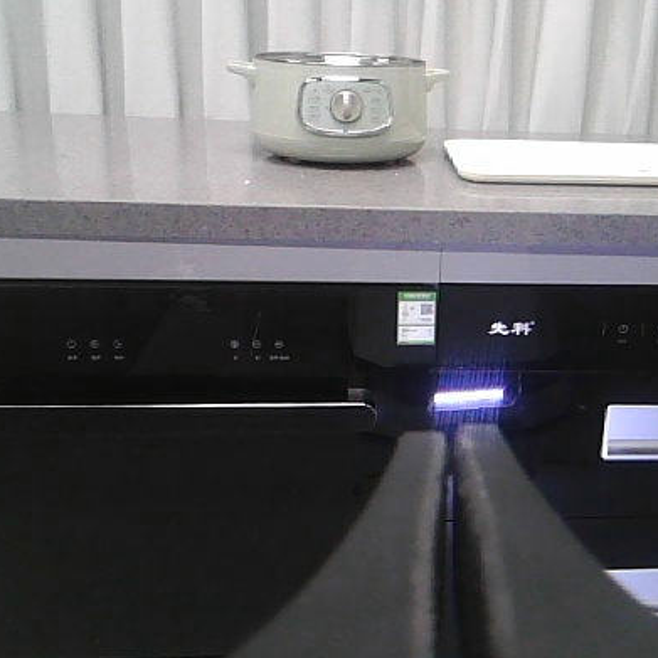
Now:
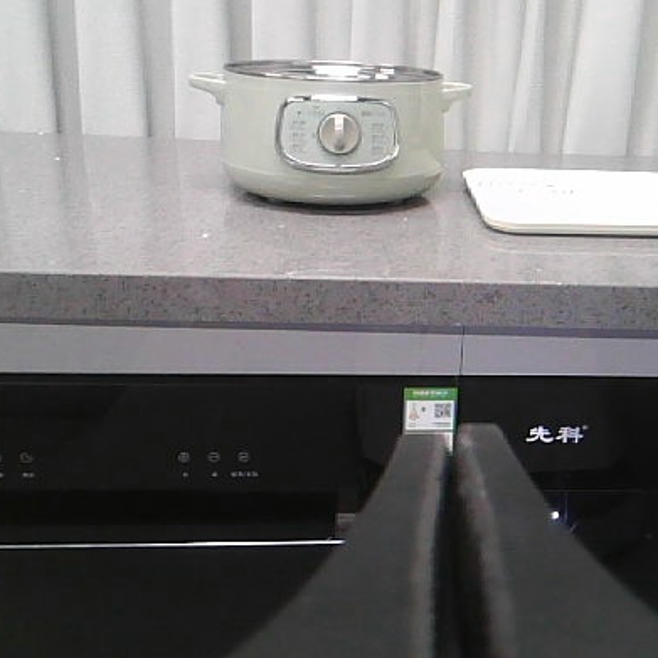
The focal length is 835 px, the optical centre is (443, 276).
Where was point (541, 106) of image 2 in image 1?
[509, 92]
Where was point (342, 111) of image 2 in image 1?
[348, 89]
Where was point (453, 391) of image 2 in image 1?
[434, 294]
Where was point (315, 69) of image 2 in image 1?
[325, 58]
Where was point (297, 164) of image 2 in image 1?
[313, 130]
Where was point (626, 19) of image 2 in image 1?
[579, 19]
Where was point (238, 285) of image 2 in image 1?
[276, 212]
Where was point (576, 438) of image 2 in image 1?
[526, 331]
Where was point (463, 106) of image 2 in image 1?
[444, 93]
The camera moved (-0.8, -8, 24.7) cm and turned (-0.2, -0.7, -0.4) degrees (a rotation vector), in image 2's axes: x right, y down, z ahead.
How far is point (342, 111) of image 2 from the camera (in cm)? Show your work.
Match in image 1: (348, 89)
Lens distortion: small
With the camera's turn undone = (348, 89) rotated by (0.2, 0.7, 0.4) degrees = (360, 86)
Shift in y = 86 − 111 = -25 px
Pixels from centre = 86 − 276 = -190 px
Depth = (focal length × move down − pixels from centre × move ahead) ÷ shift = (835 × (-8) − (-190) × 24.7) ÷ (-25) = (-6680 − (-4693)) ÷ (-25) = -1987 ÷ (-25) = 79.5 cm
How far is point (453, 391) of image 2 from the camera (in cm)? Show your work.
Match in image 1: (434, 294)
Lens distortion: small
With the camera's turn undone = (434, 294) rotated by (0.2, 0.7, 0.4) degrees = (444, 291)
Shift in y = 291 − 391 = -100 px
Pixels from centre = 291 − 276 = 15 px
Depth = (focal length × move down − pixels from centre × move ahead) ÷ shift = (835 × (-8) − 15 × 24.7) ÷ (-100) = (-6680 − 370.5) ÷ (-100) = -7050.5 ÷ (-100) = 70.5 cm
